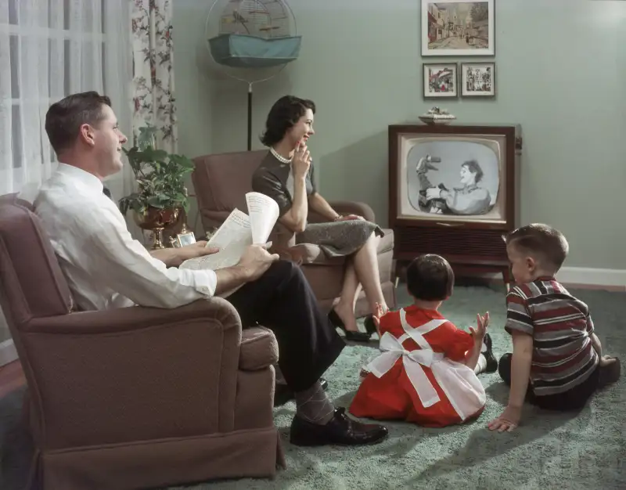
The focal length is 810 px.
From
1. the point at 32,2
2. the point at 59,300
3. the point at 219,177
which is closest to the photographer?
the point at 59,300

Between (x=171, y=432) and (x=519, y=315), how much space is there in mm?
1115

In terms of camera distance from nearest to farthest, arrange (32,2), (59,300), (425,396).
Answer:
(59,300)
(425,396)
(32,2)

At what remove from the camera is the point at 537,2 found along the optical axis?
4242mm

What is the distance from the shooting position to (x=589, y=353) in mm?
2602

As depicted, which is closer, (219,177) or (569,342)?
(569,342)

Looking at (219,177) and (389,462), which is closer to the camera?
(389,462)

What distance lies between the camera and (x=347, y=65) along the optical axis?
4.58 meters

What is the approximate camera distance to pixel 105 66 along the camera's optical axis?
12.0ft

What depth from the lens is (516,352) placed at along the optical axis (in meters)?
2.50

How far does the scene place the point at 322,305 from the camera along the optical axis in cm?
349

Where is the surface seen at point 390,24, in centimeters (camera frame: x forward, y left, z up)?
(447, -43, 122)

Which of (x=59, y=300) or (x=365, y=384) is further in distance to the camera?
(x=365, y=384)

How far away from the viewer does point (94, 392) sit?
199cm

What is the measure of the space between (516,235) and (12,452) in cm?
164

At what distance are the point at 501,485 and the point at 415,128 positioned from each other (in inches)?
91.2

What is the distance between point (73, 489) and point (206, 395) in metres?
0.40

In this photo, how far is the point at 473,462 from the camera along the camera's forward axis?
2244 millimetres

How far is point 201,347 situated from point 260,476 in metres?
0.41

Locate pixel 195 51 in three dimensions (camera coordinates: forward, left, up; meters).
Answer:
(4.68, 0.68, 1.12)

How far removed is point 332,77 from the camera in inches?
182

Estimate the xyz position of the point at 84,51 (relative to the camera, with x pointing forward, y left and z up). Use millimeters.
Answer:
(3461, 978, 827)

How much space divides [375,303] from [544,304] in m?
1.02
